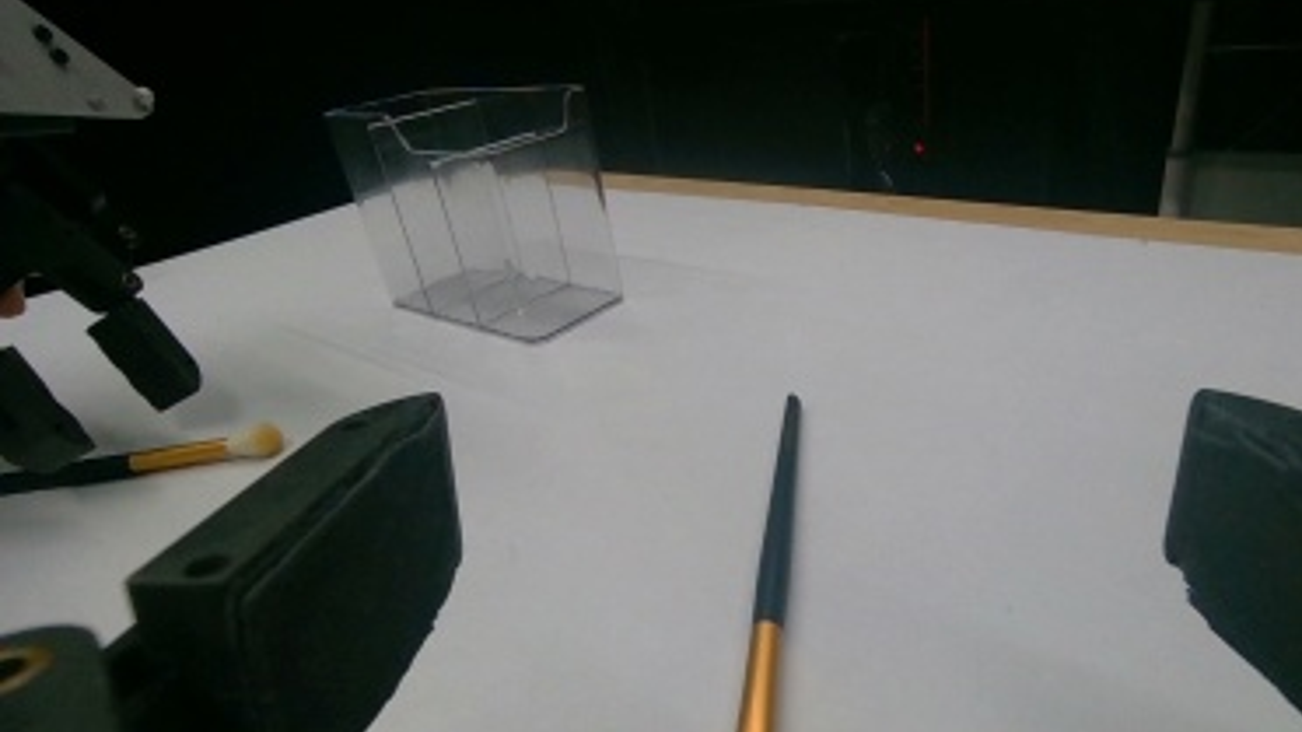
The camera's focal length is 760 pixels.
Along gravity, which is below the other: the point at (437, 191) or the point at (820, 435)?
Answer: point at (820, 435)
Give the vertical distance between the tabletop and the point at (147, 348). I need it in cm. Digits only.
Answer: 3.9
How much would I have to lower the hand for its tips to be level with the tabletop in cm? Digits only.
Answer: 8.0
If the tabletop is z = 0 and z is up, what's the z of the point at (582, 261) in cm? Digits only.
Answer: 2.8
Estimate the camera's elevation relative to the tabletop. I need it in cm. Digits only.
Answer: 13.9
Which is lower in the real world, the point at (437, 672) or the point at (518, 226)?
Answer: point at (437, 672)
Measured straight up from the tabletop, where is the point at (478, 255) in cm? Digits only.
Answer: 4.0
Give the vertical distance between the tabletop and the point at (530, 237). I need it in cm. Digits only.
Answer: 4.6
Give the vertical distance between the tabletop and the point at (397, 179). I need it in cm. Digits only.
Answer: 7.1
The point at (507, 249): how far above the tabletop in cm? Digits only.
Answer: 4.5
